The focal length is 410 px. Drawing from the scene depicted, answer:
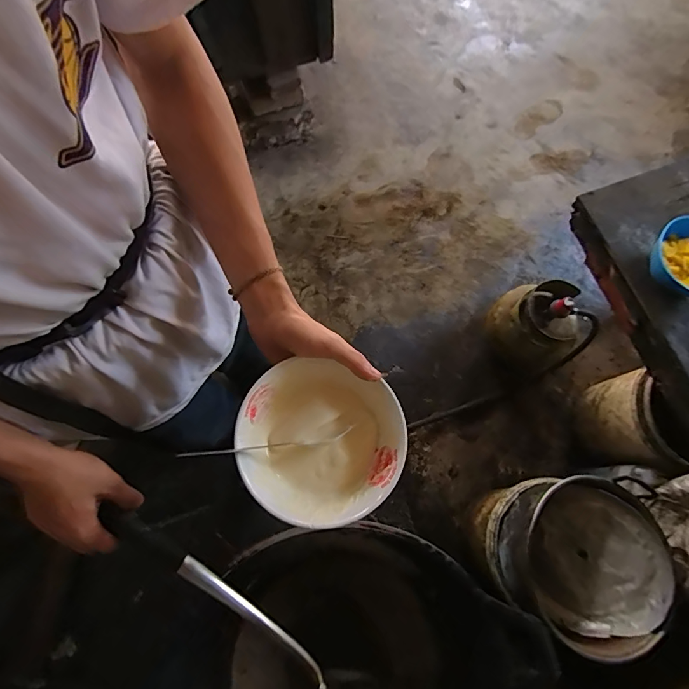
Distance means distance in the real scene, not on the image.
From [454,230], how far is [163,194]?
4.873ft

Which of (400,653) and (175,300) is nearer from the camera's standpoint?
(175,300)

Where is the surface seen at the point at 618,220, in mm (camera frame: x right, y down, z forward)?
(495, -223, 749)

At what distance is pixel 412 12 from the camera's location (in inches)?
83.95

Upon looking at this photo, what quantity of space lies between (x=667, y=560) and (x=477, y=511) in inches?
17.47

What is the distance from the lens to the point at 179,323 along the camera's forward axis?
41.5 cm

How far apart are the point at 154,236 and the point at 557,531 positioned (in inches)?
43.08

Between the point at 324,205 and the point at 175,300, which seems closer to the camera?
the point at 175,300

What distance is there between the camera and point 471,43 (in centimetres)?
214.1

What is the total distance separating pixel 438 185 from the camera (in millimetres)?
1779

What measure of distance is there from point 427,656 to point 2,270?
0.664 metres

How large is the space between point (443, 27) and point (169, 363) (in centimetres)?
254.0

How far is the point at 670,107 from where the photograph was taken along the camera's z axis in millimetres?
2109

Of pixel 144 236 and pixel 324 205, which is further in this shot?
pixel 324 205

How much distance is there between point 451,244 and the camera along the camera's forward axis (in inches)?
65.97

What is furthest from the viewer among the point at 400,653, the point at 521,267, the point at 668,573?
the point at 521,267

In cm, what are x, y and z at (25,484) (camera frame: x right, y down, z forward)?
(-29.0, 12.7, 37.6)

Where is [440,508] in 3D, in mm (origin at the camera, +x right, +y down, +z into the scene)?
(328, 559, 1412)

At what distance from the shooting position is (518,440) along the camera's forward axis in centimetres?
144.6

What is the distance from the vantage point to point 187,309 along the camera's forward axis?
42.3cm

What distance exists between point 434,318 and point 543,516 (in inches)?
31.42

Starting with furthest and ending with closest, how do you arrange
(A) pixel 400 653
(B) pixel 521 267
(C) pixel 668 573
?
(B) pixel 521 267 > (C) pixel 668 573 > (A) pixel 400 653

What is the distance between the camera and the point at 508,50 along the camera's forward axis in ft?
6.958
